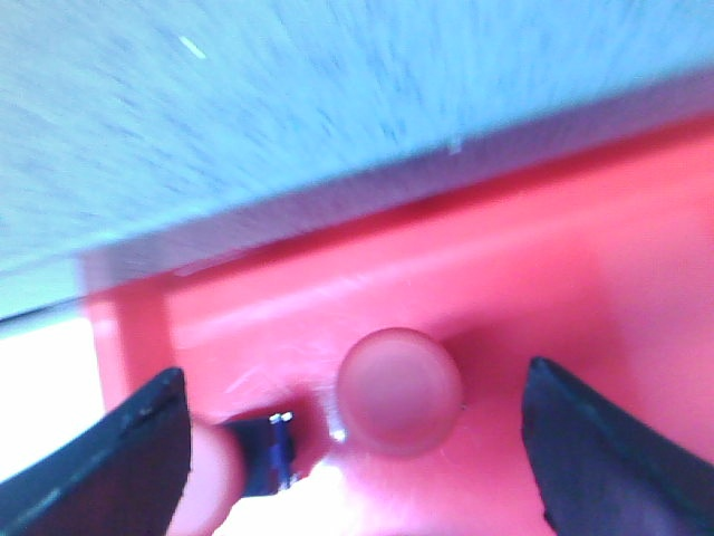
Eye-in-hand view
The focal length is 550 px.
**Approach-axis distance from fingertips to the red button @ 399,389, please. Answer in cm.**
4.1 cm

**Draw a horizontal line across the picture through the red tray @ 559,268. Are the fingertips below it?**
yes

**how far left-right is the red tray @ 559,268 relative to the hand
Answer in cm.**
8.5 cm right

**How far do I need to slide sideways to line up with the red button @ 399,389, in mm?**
11 mm right

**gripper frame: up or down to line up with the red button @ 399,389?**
down

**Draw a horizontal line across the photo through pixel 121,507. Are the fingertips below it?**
no

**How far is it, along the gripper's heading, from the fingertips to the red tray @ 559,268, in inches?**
4.9 in

